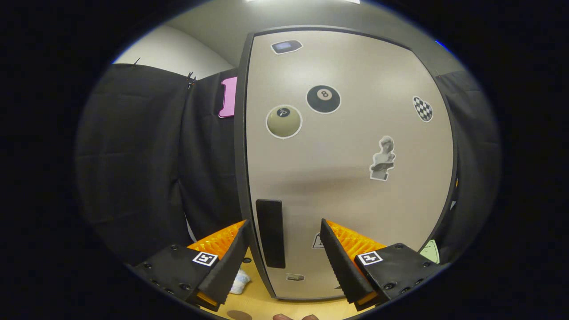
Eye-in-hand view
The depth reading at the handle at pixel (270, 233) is 7.3 inches.
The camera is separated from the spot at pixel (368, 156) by 6.3 inches.
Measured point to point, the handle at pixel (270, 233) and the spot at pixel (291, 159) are 4.9 inches apart.
